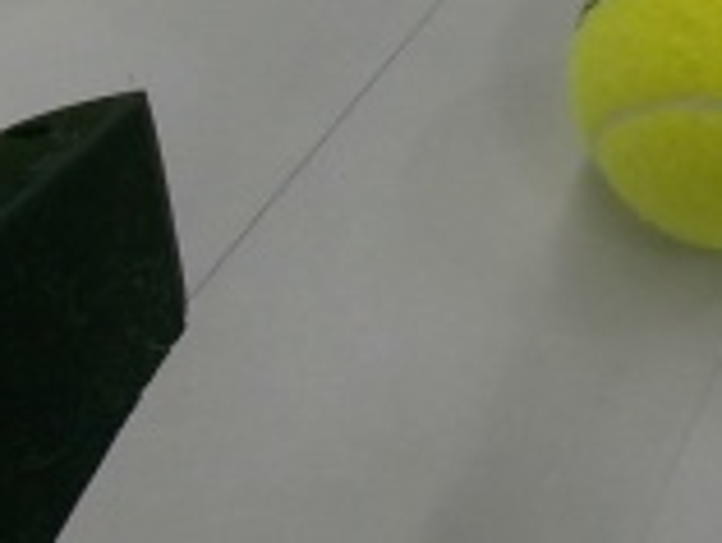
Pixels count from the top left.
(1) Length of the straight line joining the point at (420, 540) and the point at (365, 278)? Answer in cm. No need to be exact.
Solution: About 5cm apart.
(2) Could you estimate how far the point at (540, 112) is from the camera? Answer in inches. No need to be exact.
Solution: It's 8in away.
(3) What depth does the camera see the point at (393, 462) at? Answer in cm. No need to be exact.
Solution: It's 17cm away.
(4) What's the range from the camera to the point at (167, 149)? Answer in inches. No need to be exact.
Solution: Looks like 8in.
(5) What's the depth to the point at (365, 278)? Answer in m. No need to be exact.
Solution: Roughly 0.19m.
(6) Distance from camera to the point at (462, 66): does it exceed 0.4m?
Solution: Nope.
